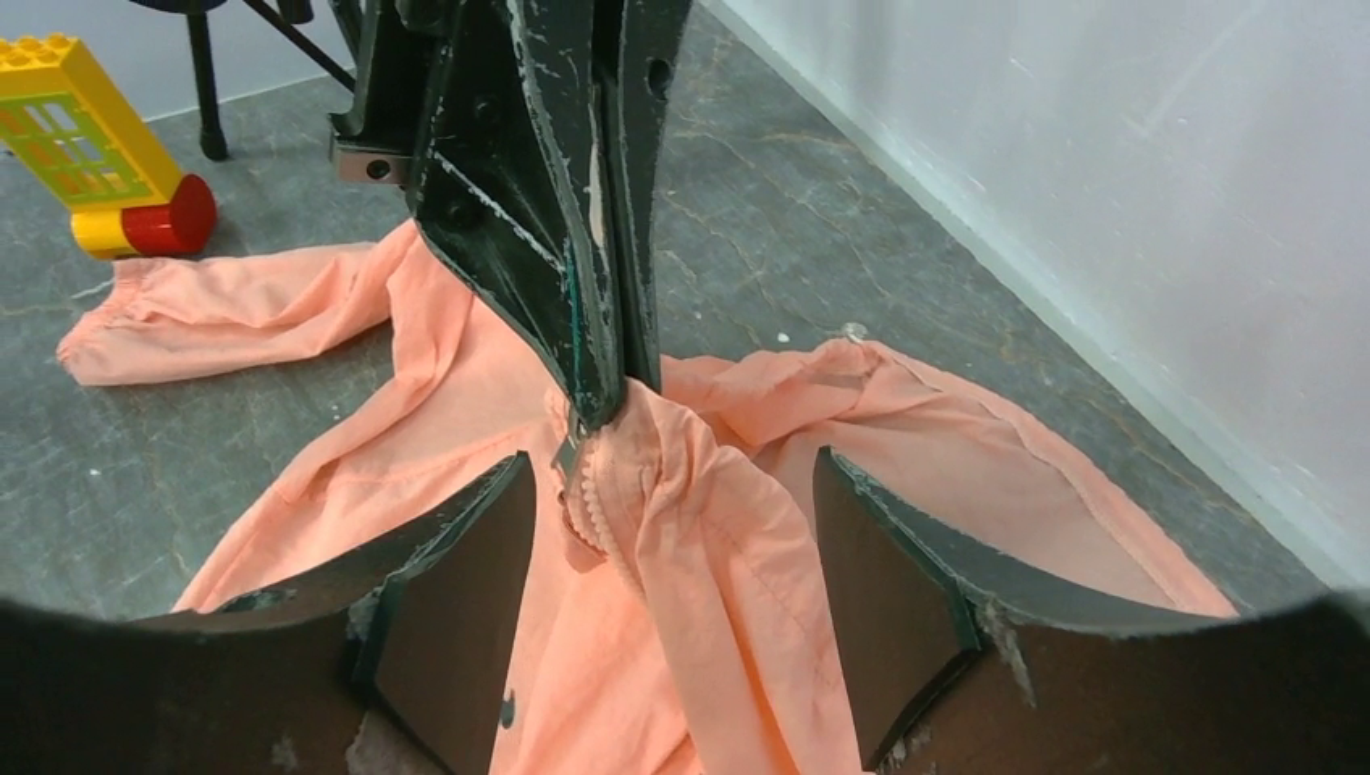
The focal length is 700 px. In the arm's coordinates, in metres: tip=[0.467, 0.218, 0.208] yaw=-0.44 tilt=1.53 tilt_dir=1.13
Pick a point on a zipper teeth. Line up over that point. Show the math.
Zipper teeth: pixel (592, 507)
Going straight down, the gripper lands at: (674, 509)
Offset right in the picture ≈ -0.021 m
Offset up in the picture ≈ 0.005 m
Picture right, in the arm's axes = (cos(yaw), sin(yaw)) = (cos(-0.44), sin(-0.44)) = (0.905, -0.426)
Picture up, in the arm's axes = (-sin(yaw), cos(yaw)) = (0.426, 0.905)
Move = offset right × picture right + offset up × picture up = -0.021 × (0.905, -0.426) + 0.005 × (0.426, 0.905) = (-0.017, 0.013) m
Target = tip + move = (0.467, 0.218) + (-0.017, 0.013) = (0.450, 0.231) m
Distance to move = √((-0.017)² + 0.013²) = 0.021 m
Lined up to begin with (within 0.02 m)? 0.021 ≥ 0.02, so no
